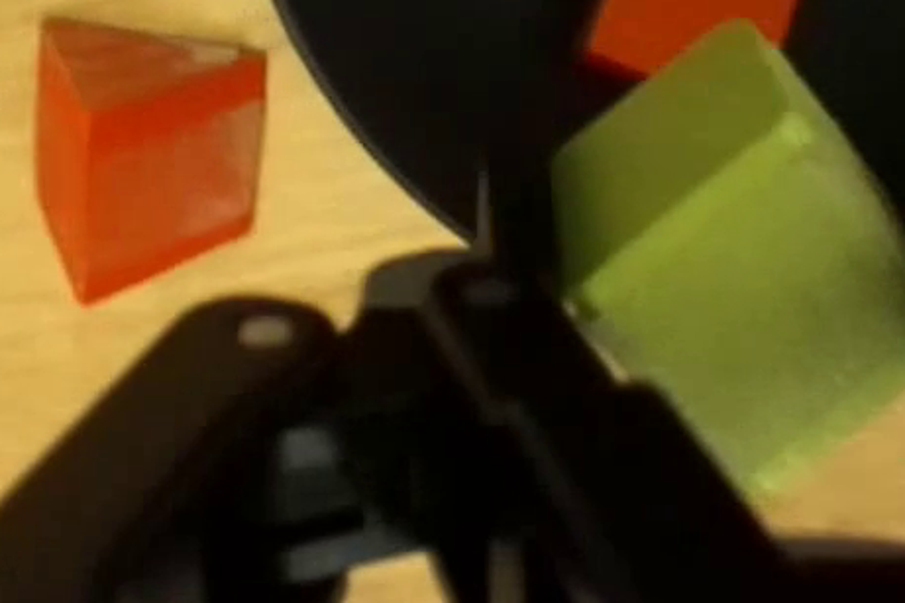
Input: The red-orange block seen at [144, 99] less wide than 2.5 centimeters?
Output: no
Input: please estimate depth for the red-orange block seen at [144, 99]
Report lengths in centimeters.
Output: 25.9 centimeters
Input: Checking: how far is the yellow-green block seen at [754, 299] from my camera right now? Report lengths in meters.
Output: 0.148 meters
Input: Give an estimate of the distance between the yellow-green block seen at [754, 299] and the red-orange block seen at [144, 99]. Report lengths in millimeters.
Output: 144 millimeters
